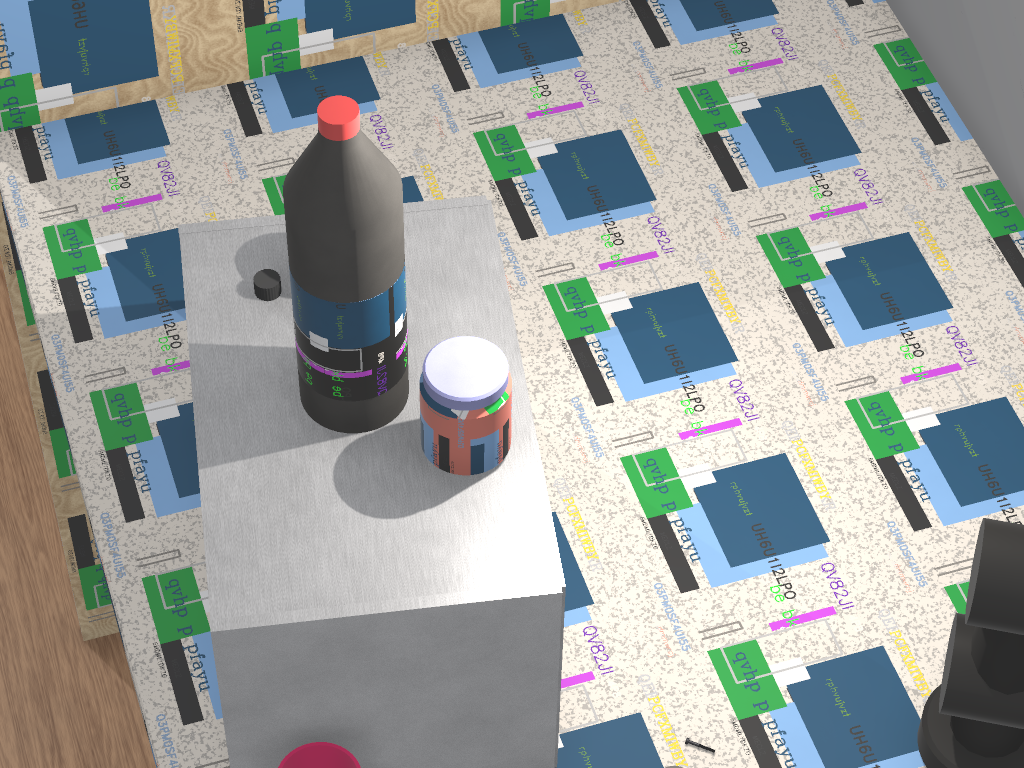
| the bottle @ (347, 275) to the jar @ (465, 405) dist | 0.5 feet |
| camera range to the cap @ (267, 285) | 6.7 feet |
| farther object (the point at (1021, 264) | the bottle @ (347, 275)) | the point at (1021, 264) |
